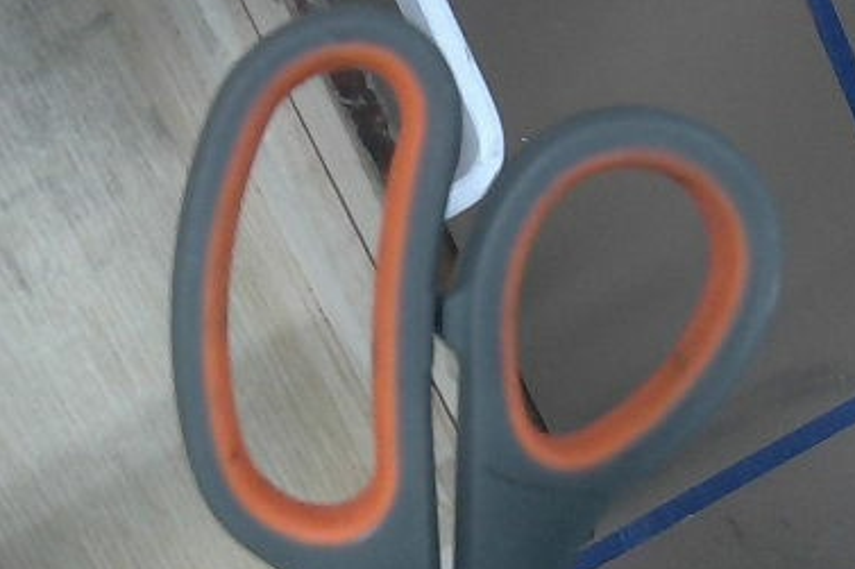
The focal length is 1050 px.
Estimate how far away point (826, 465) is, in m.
0.427
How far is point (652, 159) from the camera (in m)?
0.140
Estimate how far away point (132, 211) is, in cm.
27.2
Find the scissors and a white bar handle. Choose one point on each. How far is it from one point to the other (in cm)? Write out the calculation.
Scissors: pixel (416, 377), depth ~ 13.7 cm
White bar handle: pixel (432, 5), depth ~ 25.3 cm
Offset in the image plane ~ 8.3 cm
Depth offset = 25.3 - 13.7 = 11.6 cm
Total distance = sqrt(offset in the image plane**2 + depth offset**2) = sqrt(8.3**2 + 11.6**2) = 14.3 cm
